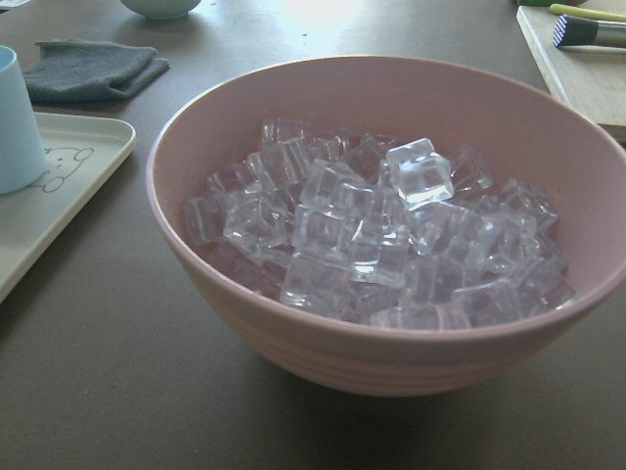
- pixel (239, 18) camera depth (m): 0.620
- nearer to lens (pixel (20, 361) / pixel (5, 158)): pixel (20, 361)
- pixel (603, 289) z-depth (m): 0.134
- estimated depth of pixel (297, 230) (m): 0.197
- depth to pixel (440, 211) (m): 0.197
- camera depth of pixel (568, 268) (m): 0.201
